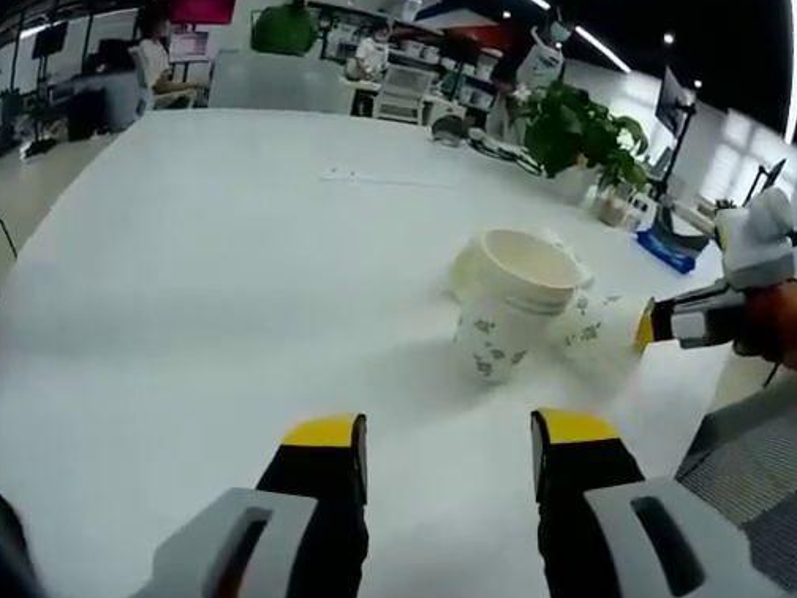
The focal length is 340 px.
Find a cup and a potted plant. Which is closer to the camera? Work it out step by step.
Cup: pixel (525, 279), depth ≈ 19.5 cm
Potted plant: pixel (574, 136), depth ≈ 73.9 cm
Comparison: 19.5 < 73.9
Closer: cup
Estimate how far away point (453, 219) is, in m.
0.509
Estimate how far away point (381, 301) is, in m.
0.299
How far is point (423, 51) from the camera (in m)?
4.994
